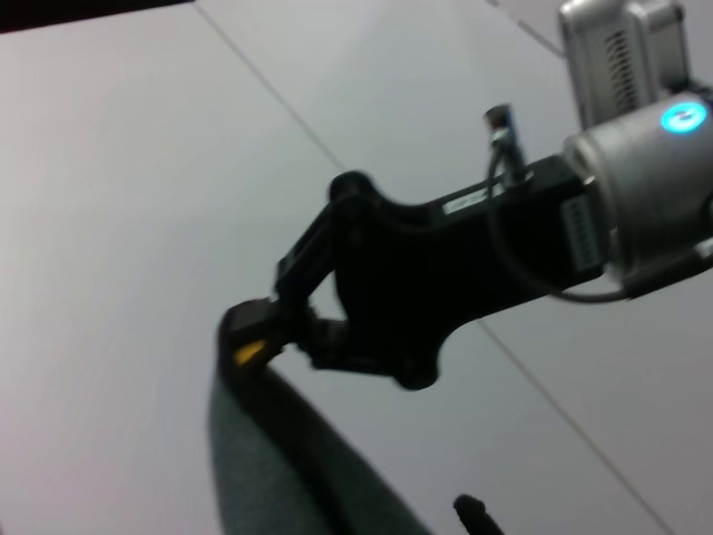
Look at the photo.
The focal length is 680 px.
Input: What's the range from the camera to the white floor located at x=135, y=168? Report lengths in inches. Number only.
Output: 22.2
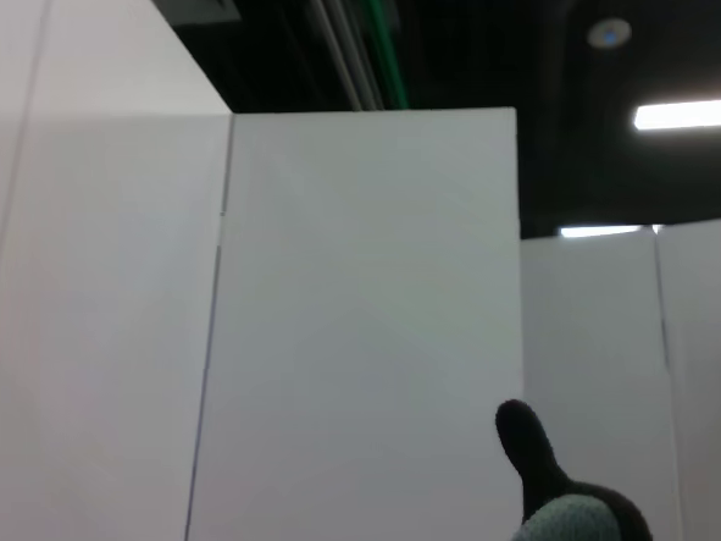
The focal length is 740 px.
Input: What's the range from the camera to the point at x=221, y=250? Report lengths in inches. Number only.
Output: 36.4
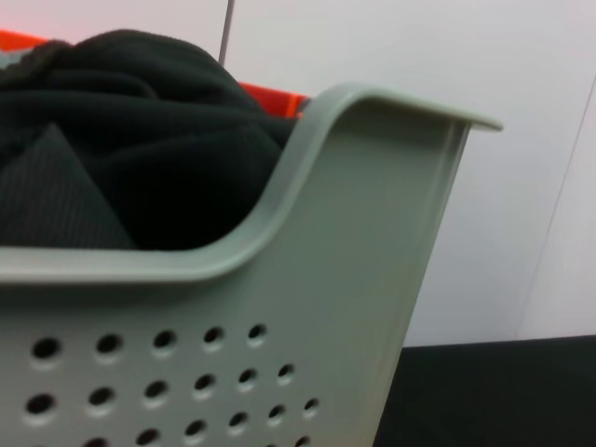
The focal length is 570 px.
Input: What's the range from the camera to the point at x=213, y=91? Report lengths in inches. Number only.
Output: 8.2
